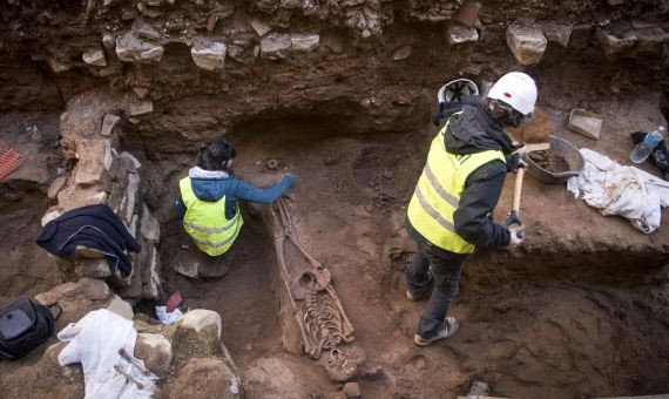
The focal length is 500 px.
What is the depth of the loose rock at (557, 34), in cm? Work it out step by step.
Endpoints: (542, 28), (573, 28)
True span ≈ 30.6 cm
Span in the image = 573 - 542 = 31 px
Depth = focal length × true span / span in the image = 500 × 30.6 / 31 = 493.5 cm
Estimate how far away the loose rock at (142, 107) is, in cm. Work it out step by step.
Endpoints: (126, 110), (153, 106)
True span ≈ 26.3 cm
Span in the image = √((153 - 126)² + (110 - 106)²) = 27 px
Depth = focal length × true span / span in the image = 500 × 26.3 / 27 = 487.0 cm
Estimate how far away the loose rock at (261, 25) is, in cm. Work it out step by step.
Endpoints: (252, 17), (266, 34)
True span ≈ 19.7 cm
Span in the image = √((266 - 252)² + (34 - 17)²) = 22 px
Depth = focal length × true span / span in the image = 500 × 19.7 / 22 = 447.7 cm
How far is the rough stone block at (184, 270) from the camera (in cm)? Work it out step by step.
Endpoints: (173, 269), (198, 269)
True span ≈ 24.8 cm
Span in the image = 198 - 173 = 25 px
Depth = focal length × true span / span in the image = 500 × 24.8 / 25 = 496.0 cm
